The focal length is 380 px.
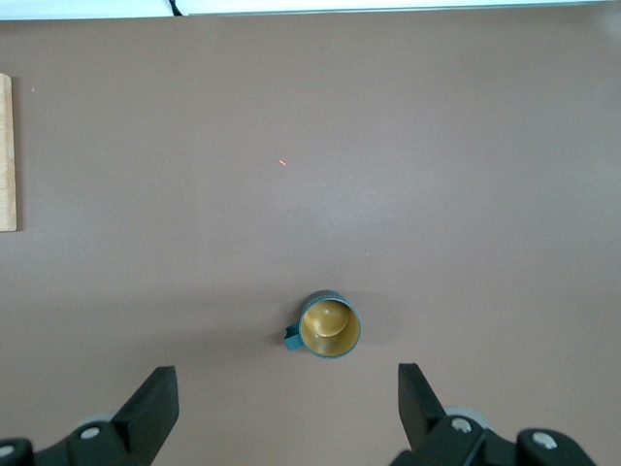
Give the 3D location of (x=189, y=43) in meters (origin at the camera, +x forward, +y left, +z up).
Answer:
(0.581, 0.192, 0.298)

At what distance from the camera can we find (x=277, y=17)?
58.4 centimetres

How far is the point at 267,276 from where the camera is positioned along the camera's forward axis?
0.58 m

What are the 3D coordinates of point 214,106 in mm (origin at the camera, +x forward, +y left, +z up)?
(581, 152, 199)

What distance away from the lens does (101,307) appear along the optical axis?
0.58 m

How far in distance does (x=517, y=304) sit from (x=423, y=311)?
151mm

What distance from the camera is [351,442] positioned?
58.7 centimetres

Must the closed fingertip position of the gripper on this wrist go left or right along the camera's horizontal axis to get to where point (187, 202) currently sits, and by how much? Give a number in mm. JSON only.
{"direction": "left", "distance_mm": 183}

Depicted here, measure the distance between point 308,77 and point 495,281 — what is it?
43.5 centimetres

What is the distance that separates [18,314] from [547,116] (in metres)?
0.89

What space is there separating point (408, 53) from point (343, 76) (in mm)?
109

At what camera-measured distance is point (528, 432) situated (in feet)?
0.32

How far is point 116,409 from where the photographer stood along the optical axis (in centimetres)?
58.0

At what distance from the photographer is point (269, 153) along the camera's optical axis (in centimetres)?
58.3

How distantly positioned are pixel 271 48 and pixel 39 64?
36.0cm

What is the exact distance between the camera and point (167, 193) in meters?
0.58

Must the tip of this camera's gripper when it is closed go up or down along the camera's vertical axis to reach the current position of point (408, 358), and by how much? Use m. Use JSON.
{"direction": "down", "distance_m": 0.135}

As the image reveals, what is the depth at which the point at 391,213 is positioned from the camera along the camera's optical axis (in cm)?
58.7

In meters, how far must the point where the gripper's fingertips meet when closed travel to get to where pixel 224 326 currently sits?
0.45

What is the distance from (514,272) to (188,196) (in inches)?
20.67

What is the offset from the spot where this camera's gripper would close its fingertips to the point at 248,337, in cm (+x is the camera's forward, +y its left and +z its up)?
(42.0, 8.9, -10.0)

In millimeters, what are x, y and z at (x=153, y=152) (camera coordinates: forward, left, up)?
(580, 247, 127)
